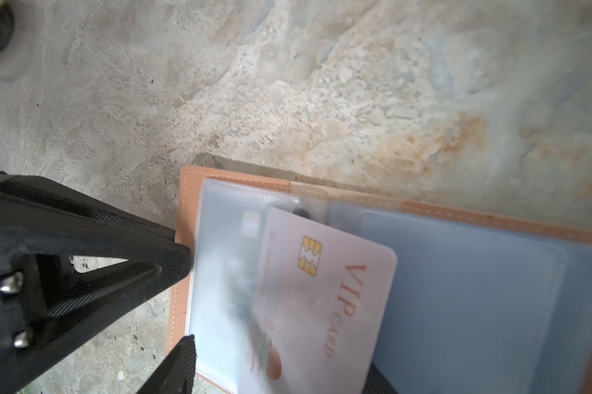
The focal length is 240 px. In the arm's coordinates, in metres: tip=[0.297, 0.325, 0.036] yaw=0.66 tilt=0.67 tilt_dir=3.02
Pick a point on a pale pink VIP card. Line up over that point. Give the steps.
Pale pink VIP card: pixel (312, 367)
Where the gripper would land: (283, 328)
Gap right in the picture ≈ 0.022 m
Gap up in the picture ≈ 0.004 m
Picture right, in the arm's axes = (cos(yaw), sin(yaw)) = (cos(0.66), sin(0.66)) = (0.790, 0.613)
Picture up, in the arm's axes = (-sin(yaw), cos(yaw)) = (-0.613, 0.790)
Move = gap right * picture right + gap up * picture up = 0.022 * (0.790, 0.613) + 0.004 * (-0.613, 0.790) = (0.015, 0.017) m
Goal = tip + move = (0.297, 0.325) + (0.015, 0.017) = (0.312, 0.342) m
Distance to move = sqrt(0.015^2 + 0.017^2) = 0.023 m
Lined up already (within 0.02 m)? 0.023 >= 0.02, so no
